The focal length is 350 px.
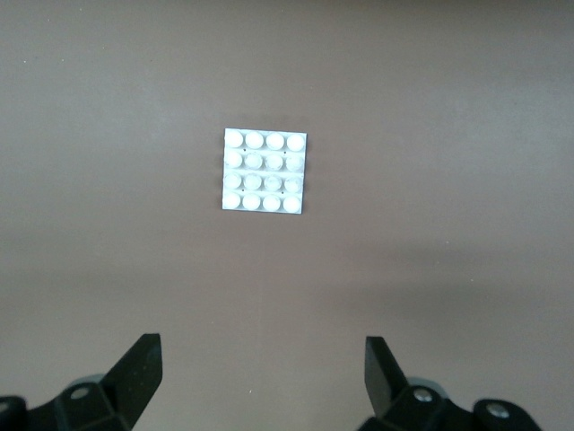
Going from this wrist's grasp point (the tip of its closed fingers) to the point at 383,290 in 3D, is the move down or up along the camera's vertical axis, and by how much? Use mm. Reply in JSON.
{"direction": "down", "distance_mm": 64}

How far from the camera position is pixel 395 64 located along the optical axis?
531 millimetres

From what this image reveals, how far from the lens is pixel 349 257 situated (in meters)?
0.576

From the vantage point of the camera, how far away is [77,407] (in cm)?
10.0

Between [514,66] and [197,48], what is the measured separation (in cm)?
48.9

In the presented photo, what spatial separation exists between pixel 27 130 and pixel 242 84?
0.353 meters

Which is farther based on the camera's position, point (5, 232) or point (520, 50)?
point (5, 232)

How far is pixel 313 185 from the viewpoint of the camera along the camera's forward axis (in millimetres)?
560

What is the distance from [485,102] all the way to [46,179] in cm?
71.3

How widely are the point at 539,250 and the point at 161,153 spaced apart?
25.20 inches

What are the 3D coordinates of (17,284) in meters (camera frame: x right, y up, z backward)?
(-0.463, -0.115, -0.586)

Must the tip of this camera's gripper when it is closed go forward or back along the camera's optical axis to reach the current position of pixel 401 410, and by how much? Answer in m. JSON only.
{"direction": "back", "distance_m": 0.066}

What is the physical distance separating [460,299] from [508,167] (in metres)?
0.230

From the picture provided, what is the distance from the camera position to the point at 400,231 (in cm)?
56.9

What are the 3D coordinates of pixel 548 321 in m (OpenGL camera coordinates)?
(0.444, -0.180, -0.589)

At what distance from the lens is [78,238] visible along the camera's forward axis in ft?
1.883

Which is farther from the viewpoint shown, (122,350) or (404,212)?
(122,350)

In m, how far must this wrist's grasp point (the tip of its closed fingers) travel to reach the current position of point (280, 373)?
0.494

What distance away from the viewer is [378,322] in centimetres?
59.2

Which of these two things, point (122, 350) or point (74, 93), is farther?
point (122, 350)

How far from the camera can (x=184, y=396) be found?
2.018ft

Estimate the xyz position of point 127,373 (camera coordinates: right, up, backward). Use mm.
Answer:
(-56, -54, -118)

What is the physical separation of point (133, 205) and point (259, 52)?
0.316 m

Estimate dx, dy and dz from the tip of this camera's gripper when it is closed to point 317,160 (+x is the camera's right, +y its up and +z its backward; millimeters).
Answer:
(56, 150, -391)

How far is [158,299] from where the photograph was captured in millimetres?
589
